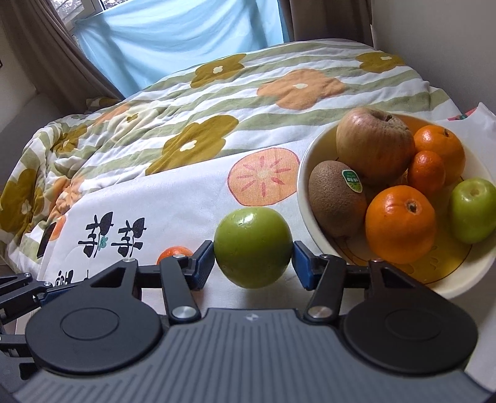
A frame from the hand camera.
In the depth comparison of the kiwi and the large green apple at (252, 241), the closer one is the large green apple.
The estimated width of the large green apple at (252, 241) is 4.5 cm.
